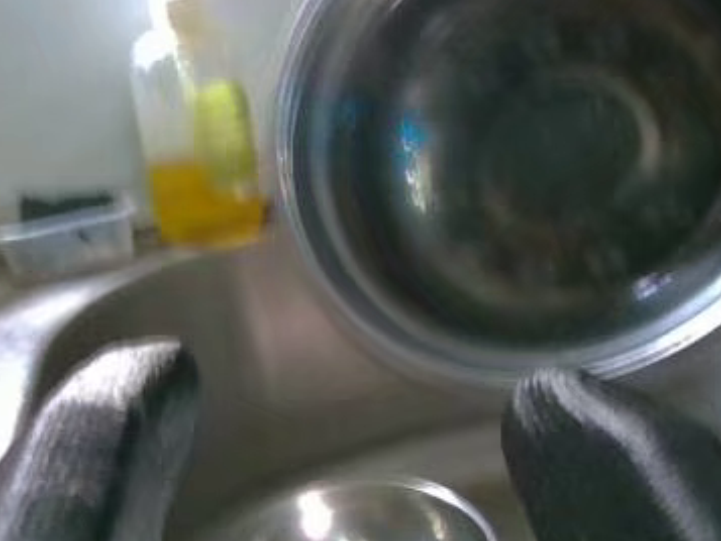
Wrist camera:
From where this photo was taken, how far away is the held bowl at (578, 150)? 26.9 centimeters, roughly.
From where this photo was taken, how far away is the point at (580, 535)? 8.6 centimeters, roughly.
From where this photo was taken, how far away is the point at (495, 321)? 26.8 centimeters, roughly.
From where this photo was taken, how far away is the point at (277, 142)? 24.9 centimeters, roughly.
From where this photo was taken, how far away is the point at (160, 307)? 48.3 centimeters, roughly.
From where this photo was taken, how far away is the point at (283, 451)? 54.5 centimeters, roughly.
